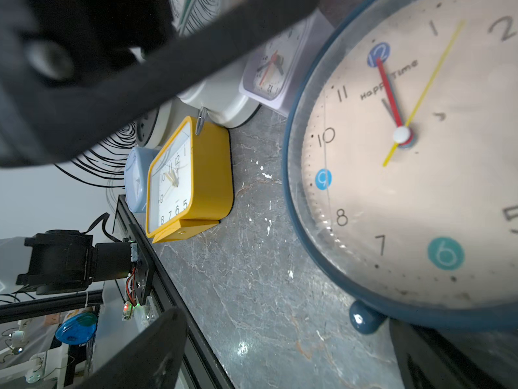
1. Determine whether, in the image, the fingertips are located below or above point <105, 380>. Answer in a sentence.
The fingertips appear above point <105, 380> in the image.
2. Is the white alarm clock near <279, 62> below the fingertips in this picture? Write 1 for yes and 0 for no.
0.
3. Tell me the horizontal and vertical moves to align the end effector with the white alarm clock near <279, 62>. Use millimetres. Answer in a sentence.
The gripper is lined up with the white alarm clock near <279, 62> once it moves 7mm to the left and 96mm up.
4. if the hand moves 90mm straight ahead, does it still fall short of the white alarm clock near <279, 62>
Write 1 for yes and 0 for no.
1
